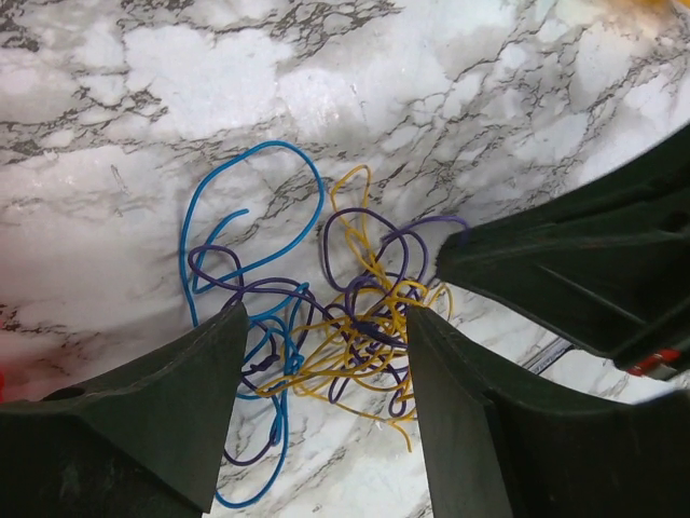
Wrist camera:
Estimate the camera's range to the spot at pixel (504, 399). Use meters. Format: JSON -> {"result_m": 0.07}
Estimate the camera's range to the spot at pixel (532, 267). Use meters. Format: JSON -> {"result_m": 0.17}
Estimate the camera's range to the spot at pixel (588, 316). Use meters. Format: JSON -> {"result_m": 0.18}
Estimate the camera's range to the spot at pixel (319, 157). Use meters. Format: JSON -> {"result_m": 0.19}
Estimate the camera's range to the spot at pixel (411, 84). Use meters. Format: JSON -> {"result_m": 0.21}
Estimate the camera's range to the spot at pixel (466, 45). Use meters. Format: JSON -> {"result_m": 0.23}
